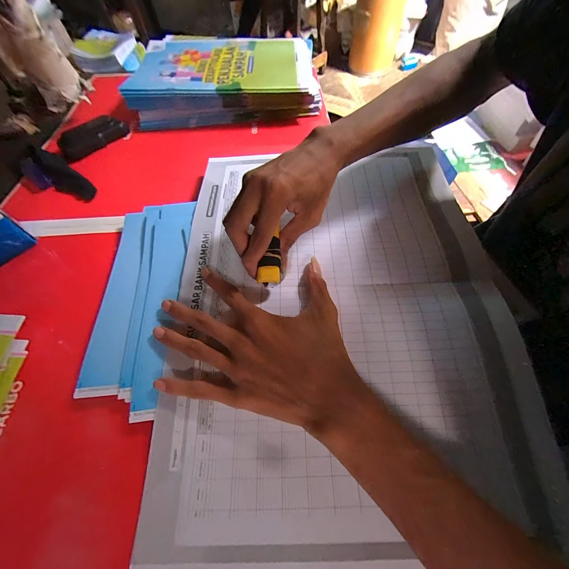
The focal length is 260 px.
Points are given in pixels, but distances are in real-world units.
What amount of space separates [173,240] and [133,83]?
1.153 feet

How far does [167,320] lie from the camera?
0.264 meters

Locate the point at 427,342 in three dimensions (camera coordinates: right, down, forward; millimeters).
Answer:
(131, 53, 241)

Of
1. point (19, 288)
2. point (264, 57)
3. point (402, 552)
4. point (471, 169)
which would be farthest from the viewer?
point (471, 169)

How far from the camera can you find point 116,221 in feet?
1.170

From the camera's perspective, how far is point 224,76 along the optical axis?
479 millimetres

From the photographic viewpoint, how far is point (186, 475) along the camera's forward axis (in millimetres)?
205

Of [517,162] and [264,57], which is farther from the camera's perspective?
[517,162]

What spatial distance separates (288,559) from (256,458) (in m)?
0.063

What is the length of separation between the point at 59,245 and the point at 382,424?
419 mm

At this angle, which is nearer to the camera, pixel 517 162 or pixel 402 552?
pixel 402 552

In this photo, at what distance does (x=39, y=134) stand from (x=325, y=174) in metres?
0.490

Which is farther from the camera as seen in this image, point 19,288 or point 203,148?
point 203,148

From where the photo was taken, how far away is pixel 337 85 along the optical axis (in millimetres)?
2211

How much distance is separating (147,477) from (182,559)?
5.8cm

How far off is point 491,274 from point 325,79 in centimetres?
264.3

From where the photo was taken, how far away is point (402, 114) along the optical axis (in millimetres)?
279

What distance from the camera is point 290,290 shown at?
0.894ft

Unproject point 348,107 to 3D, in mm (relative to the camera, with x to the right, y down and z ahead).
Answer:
(333, -917, 1362)

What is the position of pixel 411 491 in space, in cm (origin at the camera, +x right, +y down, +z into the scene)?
(8.2, 13.3, 16.9)

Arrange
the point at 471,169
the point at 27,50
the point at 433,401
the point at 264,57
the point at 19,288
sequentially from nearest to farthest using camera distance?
the point at 433,401
the point at 19,288
the point at 27,50
the point at 264,57
the point at 471,169

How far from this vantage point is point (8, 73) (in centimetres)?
39.1

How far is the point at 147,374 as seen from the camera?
0.235 m
